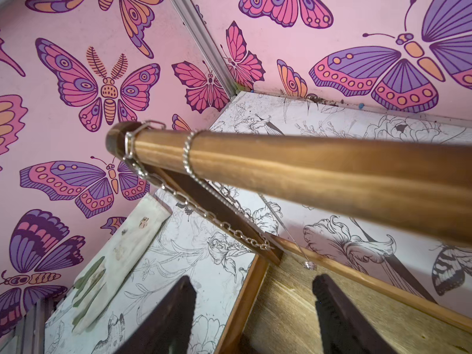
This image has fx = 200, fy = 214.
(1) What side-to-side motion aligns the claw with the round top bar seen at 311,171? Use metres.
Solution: Roughly 0.013 metres right for the round top bar seen at 311,171.
